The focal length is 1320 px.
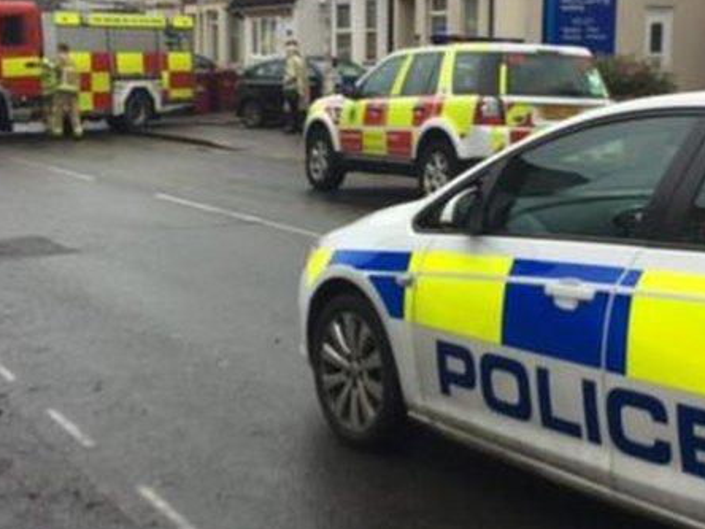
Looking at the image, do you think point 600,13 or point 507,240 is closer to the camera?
point 507,240

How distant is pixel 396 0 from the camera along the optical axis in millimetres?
33627

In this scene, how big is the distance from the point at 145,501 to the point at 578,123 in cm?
212

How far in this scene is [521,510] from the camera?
485cm

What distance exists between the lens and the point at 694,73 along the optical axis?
33.6 m

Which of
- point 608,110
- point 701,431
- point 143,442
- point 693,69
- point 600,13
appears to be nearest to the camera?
point 701,431

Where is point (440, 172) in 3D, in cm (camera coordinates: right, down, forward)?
(92, -97, 1389)

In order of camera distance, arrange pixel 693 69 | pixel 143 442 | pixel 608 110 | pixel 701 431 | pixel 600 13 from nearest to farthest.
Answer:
pixel 701 431
pixel 608 110
pixel 143 442
pixel 600 13
pixel 693 69

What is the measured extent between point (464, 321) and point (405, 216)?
76 cm

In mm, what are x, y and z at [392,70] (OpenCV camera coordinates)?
(454, -2178, 14823)

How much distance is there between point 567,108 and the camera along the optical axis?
13.5 meters

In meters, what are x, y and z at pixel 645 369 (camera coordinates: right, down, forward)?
(0.86, 0.31, 3.92)

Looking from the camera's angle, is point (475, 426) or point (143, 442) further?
point (143, 442)

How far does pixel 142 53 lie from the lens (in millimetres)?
26990

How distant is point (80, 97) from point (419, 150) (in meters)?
13.2

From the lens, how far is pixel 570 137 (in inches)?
185

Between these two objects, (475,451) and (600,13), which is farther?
(600,13)

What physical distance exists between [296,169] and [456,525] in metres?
15.0

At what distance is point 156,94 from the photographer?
27.6 metres

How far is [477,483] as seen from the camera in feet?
16.9

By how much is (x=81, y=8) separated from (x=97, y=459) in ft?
76.1

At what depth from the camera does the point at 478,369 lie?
4.69 meters

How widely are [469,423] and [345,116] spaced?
10.9 m
